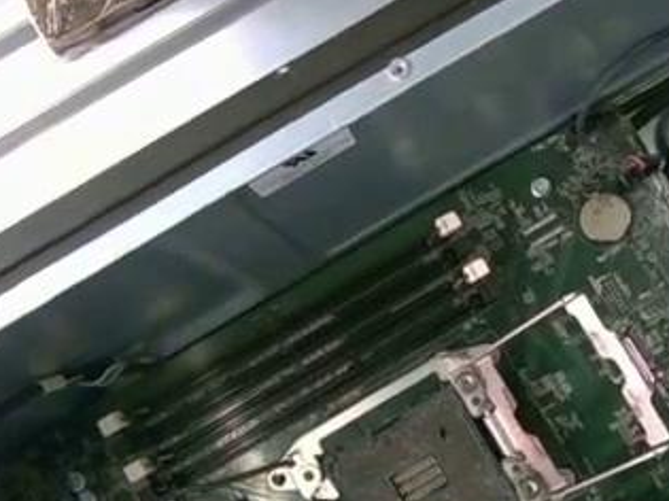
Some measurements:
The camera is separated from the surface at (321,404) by 33cm.
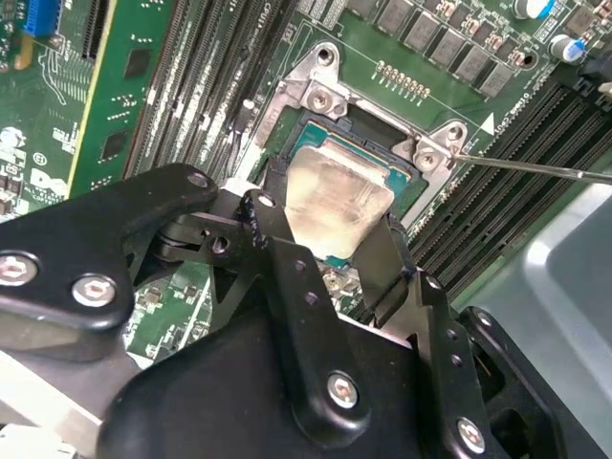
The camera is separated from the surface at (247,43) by 13cm.
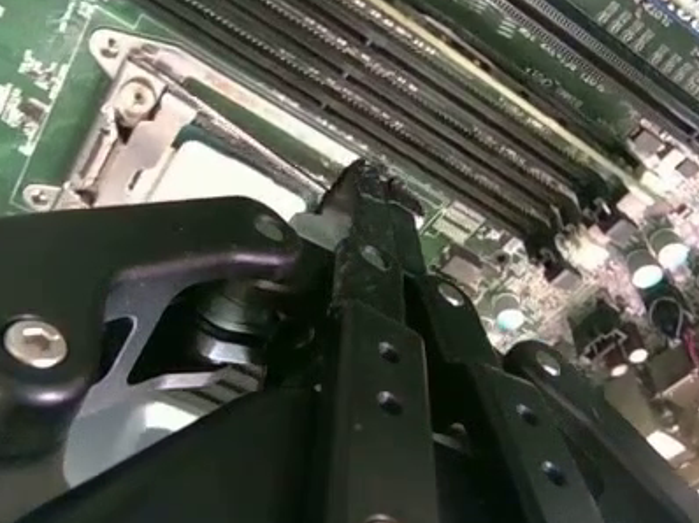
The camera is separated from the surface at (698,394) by 22cm.
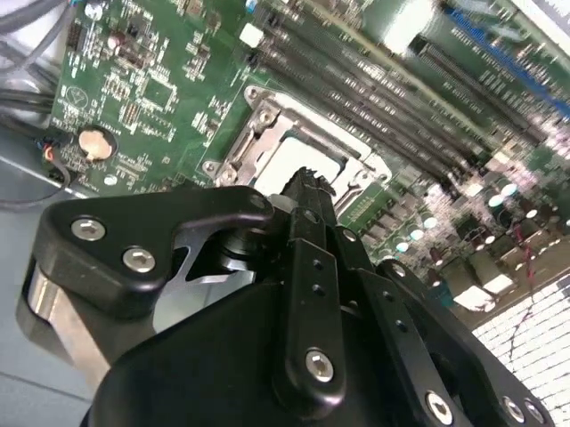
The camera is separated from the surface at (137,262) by 7cm.
